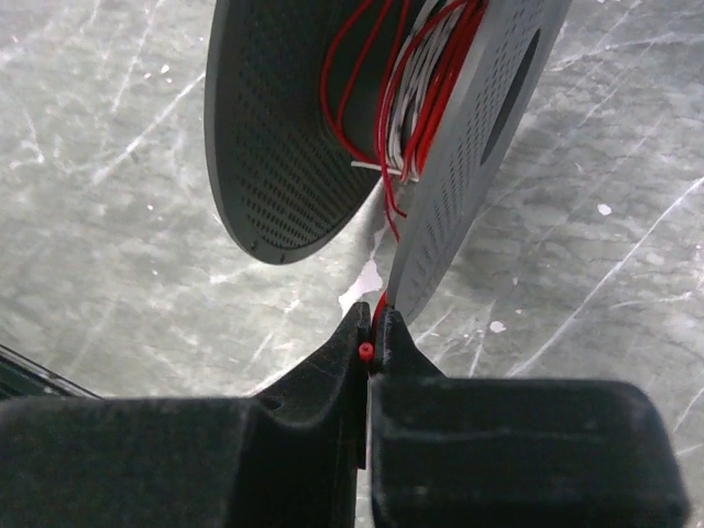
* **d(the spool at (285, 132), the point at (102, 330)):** 21 centimetres.
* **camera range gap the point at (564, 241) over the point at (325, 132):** 8 centimetres.
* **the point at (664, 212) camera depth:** 26 centimetres.
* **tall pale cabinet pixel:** Not found.
